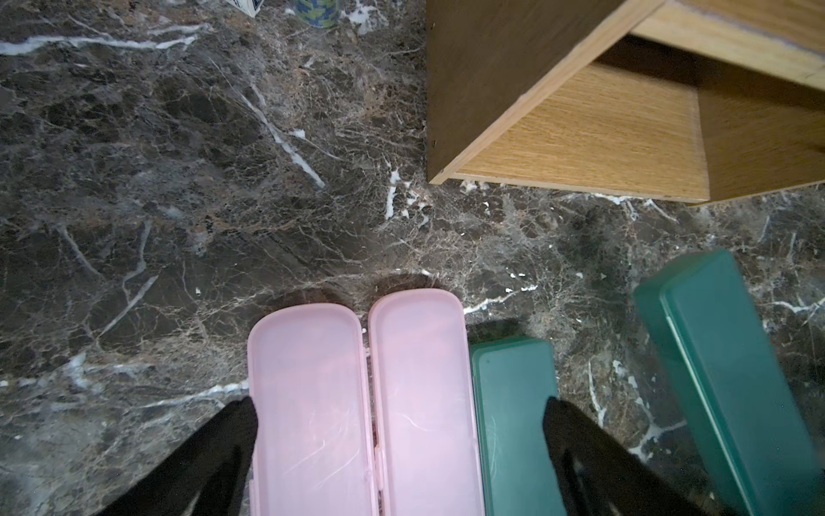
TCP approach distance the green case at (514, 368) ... 9.8 centimetres
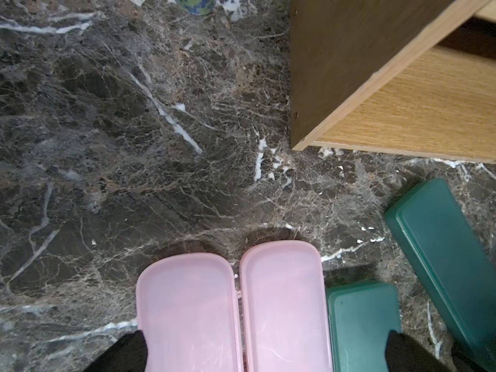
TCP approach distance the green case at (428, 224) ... 14.8 centimetres
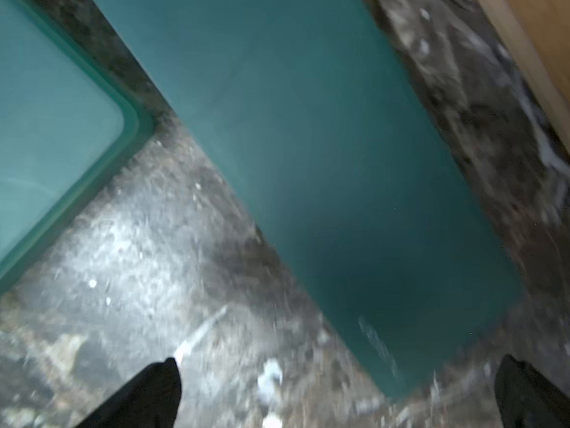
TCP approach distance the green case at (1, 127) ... 3.4 centimetres
